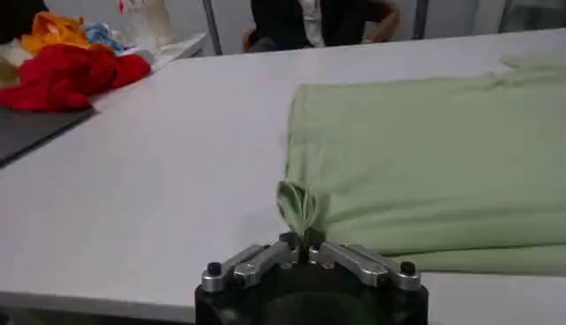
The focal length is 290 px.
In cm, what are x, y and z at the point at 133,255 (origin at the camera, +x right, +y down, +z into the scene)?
(-12.3, 7.4, 23.8)

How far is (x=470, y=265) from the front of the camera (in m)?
0.19

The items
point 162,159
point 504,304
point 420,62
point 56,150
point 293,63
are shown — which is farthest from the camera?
point 293,63

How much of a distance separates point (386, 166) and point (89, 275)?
26.7 centimetres

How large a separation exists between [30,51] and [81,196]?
0.51 metres

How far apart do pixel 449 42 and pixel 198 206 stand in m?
0.53

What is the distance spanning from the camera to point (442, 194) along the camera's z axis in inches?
9.24

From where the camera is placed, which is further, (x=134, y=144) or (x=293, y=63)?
(x=293, y=63)

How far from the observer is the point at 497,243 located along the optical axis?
0.20 metres

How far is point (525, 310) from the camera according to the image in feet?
0.55

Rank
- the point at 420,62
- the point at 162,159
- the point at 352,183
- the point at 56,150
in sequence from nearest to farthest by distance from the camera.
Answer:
the point at 352,183
the point at 162,159
the point at 56,150
the point at 420,62

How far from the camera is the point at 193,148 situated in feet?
1.19

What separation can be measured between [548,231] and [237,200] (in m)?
0.24

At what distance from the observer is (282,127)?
0.37 metres

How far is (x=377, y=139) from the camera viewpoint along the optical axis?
31.3cm

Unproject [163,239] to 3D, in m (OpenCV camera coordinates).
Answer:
(-0.103, 0.063, 0.248)

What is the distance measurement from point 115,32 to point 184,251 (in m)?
0.86

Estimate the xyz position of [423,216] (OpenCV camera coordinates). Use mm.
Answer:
(104, 38, 217)

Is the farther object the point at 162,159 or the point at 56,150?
the point at 56,150

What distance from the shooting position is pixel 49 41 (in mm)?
647

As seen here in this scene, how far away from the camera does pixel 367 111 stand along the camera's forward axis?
0.37 m

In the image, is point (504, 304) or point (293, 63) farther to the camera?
point (293, 63)

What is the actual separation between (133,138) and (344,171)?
301 mm
